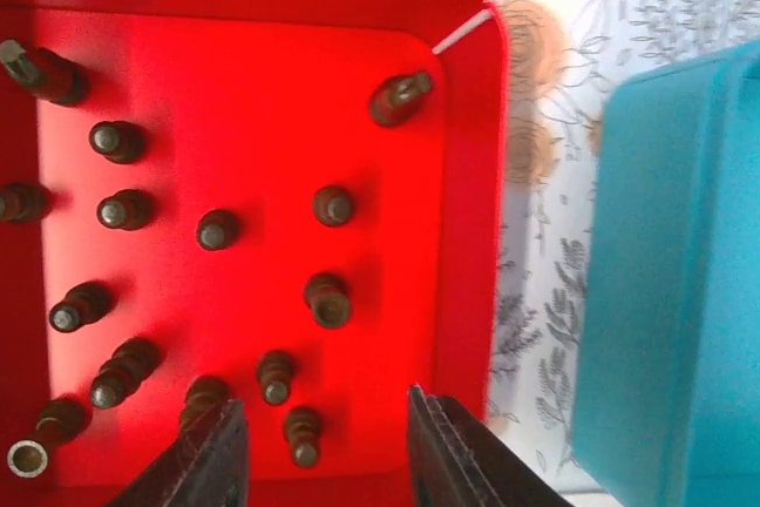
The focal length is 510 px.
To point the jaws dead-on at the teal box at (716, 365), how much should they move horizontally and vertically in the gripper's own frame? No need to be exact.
Right: 17 centimeters, then down: 8 centimeters.
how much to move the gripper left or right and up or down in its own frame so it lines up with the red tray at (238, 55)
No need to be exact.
Left: 4 centimeters, then up: 6 centimeters.
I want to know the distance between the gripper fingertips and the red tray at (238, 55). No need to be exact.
15 centimeters.
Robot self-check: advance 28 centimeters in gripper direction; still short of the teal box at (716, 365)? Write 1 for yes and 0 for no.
0
